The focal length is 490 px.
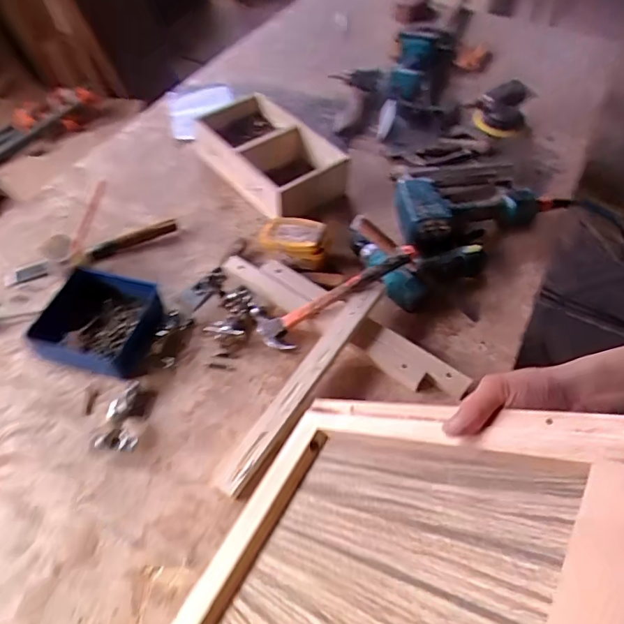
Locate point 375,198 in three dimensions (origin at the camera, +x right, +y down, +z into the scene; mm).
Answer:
(128, -230, 997)

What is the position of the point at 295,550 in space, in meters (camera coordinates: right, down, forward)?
(-0.015, 0.225, 0.464)

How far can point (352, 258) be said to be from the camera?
0.882 m

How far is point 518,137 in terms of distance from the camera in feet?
3.648

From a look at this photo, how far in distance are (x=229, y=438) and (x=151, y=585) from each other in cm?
19.4

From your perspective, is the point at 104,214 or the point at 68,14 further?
the point at 68,14

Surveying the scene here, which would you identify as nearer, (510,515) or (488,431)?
(510,515)

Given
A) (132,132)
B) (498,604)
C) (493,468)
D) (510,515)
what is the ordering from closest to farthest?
(498,604)
(510,515)
(493,468)
(132,132)

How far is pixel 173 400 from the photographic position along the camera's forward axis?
0.716 meters

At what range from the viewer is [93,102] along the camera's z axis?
2.253m

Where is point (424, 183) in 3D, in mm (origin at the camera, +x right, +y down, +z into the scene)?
(212, -243, 931)

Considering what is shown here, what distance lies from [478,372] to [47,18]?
2562 millimetres

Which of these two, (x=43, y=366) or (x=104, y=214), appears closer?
(x=43, y=366)

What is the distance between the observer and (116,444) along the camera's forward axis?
2.153ft

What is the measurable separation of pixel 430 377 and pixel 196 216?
21.39 inches

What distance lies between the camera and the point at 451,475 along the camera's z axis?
403mm

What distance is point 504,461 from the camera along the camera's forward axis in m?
0.376

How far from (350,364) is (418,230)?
0.855 feet

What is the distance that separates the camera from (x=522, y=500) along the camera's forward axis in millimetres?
345

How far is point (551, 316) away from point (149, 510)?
185.0 centimetres

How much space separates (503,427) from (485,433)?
1.4cm

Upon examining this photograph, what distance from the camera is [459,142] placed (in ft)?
3.491

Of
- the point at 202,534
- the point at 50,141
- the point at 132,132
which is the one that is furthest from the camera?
the point at 50,141
